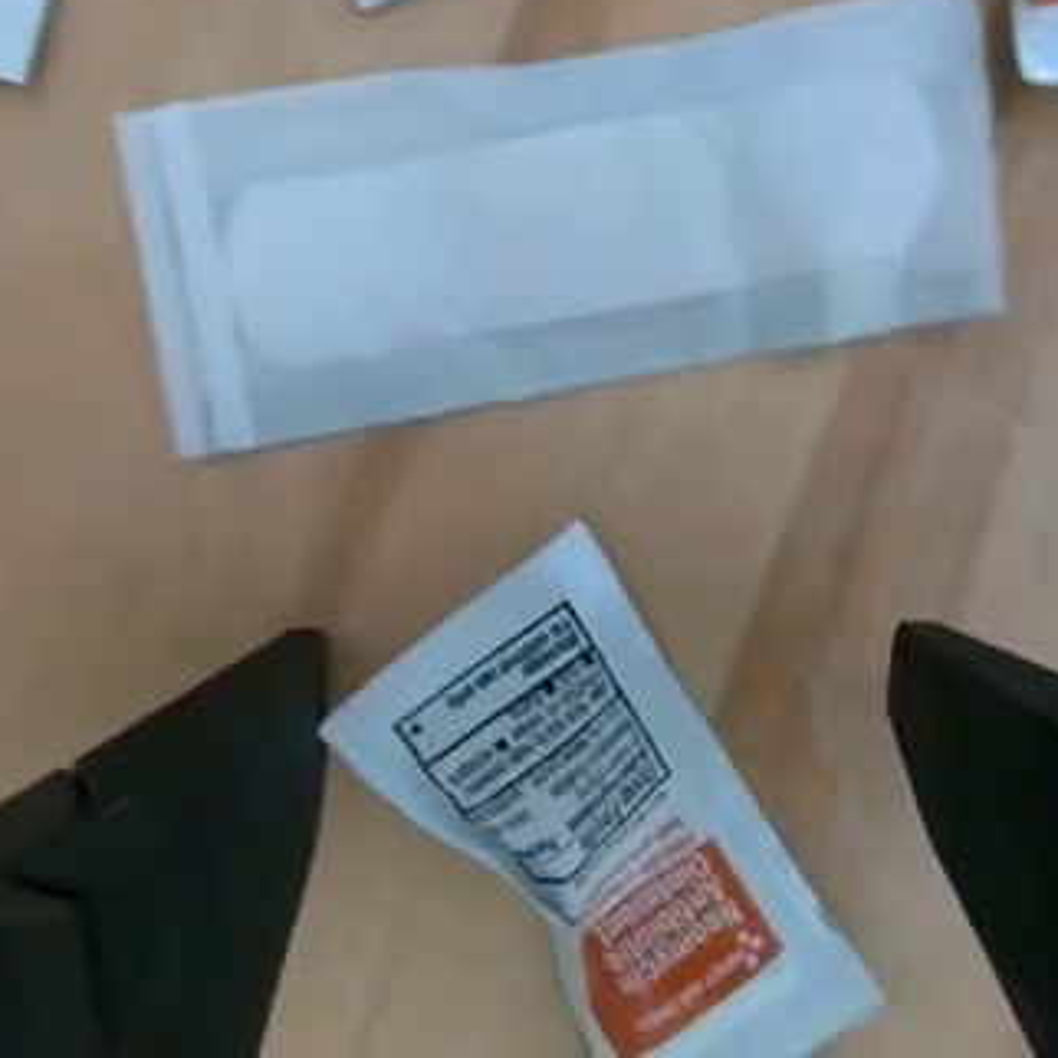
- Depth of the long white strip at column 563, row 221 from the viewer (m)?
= 0.107
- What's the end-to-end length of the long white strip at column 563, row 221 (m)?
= 0.088
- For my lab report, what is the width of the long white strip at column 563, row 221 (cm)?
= 3.2
